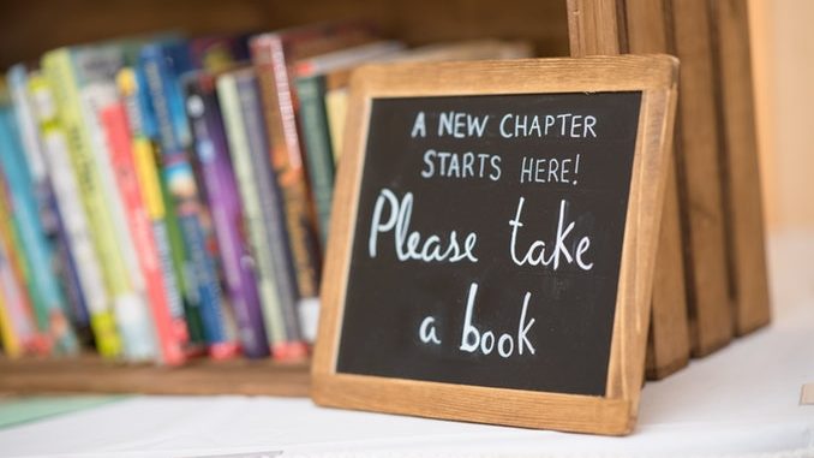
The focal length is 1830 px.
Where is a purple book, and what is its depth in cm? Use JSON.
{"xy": [226, 209], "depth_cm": 120.1}
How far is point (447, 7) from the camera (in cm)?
132.7
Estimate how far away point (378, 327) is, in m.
1.070
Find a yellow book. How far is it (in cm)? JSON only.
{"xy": [90, 195], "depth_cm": 124.3}
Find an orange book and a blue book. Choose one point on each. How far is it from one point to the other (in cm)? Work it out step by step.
Orange book: pixel (142, 230), depth ≈ 122.4 cm
Blue book: pixel (185, 186), depth ≈ 121.2 cm
Offset in the image plane ≈ 4.2 cm
Depth offset = 122.4 − 121.2 = 1.2 cm
Distance = √(offset in the image plane² + depth offset²) = √(4.2² + 1.2²) = 4.4 cm
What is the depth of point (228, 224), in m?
1.203
